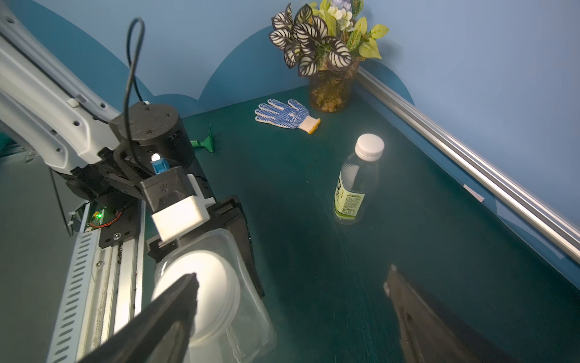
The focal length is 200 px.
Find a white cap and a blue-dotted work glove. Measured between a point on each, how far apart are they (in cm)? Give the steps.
White cap: at (369, 146), depth ≈ 30.9 cm
Blue-dotted work glove: at (288, 116), depth ≈ 68.3 cm
Gap in the image plane ≈ 18.4 cm
Depth gap = 68.3 − 30.9 = 37.4 cm
Straight-line distance = √(gap in the image plane² + depth gap²) = √(18.4² + 37.4²) = 41.7 cm
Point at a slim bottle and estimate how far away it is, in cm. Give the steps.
Location: (357, 185)
Edge pixels: (340, 174), (378, 184)
Size in pixels = √((378 − 340)² + (184 − 174)²) = 39 px
True size ≈ 6.4 cm
Depth = focal length × true size ÷ size in pixels = 200 × 6.4 ÷ 39 = 32.8 cm
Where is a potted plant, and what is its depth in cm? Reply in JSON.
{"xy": [325, 42], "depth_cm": 48.9}
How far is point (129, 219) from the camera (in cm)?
44.8
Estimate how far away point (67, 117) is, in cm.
24.5
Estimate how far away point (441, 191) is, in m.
0.495
